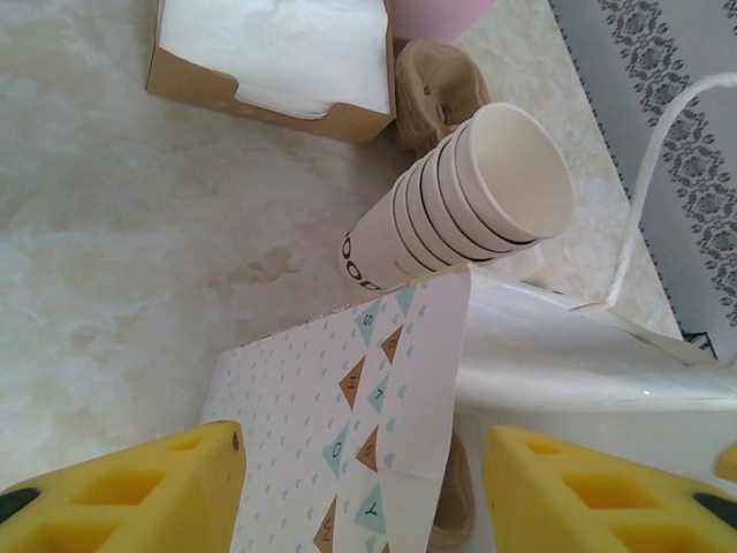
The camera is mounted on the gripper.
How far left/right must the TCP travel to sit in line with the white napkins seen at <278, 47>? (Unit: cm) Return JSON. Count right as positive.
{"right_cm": -7.4}
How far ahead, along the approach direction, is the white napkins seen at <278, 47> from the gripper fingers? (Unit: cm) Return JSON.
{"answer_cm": 36.2}
